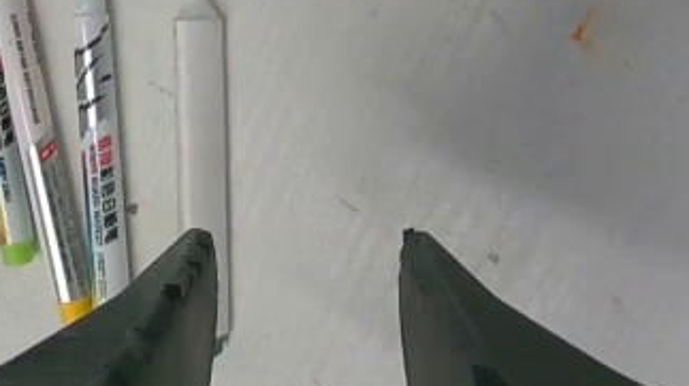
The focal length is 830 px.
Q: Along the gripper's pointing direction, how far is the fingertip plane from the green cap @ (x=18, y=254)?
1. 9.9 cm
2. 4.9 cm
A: 2
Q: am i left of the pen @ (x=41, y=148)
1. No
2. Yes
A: 1
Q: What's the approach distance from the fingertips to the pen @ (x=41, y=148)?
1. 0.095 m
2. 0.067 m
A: 2
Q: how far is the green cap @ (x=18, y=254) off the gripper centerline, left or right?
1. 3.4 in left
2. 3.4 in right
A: 1
